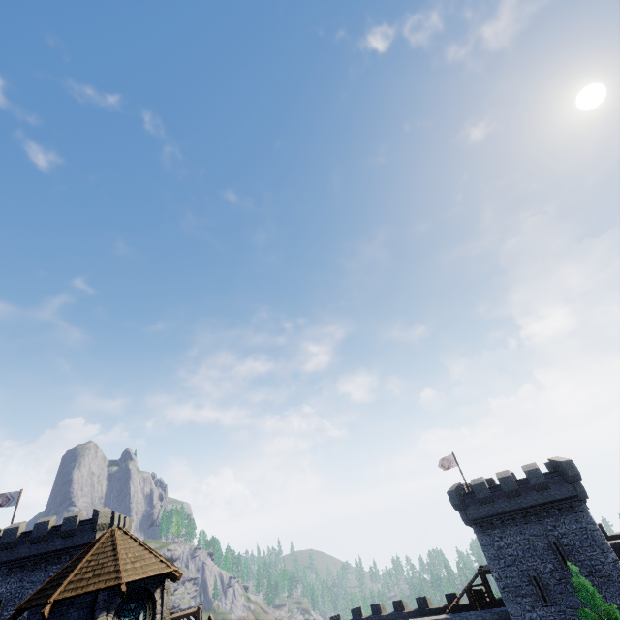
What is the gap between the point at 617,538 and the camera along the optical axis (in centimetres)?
2986

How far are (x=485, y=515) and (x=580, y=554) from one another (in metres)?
7.10

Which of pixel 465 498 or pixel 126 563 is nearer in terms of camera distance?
pixel 126 563

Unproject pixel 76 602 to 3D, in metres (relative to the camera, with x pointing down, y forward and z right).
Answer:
(11.55, 12.26, -9.25)

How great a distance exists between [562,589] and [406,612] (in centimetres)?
1856

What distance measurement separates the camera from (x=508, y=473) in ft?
101

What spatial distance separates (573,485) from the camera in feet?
91.6

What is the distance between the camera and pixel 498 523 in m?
30.0

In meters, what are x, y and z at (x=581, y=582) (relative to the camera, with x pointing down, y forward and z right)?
(18.25, 20.75, 18.19)

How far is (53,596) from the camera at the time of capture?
12.1 meters

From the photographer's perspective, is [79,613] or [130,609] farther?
[130,609]

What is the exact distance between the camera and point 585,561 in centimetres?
2616

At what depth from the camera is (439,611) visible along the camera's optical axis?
34875 millimetres

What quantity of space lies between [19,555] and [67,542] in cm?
390

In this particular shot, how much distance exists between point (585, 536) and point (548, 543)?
2.97 m

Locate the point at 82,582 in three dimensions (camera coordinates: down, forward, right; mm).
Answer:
(11202, 12734, -9332)

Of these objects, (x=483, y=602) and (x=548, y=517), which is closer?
(x=548, y=517)

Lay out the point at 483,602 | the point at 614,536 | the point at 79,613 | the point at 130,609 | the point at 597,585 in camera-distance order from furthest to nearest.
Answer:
the point at 483,602
the point at 614,536
the point at 597,585
the point at 130,609
the point at 79,613

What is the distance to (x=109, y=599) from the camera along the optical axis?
12695 millimetres

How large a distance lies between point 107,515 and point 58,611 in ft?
88.4

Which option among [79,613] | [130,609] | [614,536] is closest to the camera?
[79,613]

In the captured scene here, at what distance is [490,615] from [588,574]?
10279 millimetres

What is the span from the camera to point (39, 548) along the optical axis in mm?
31031
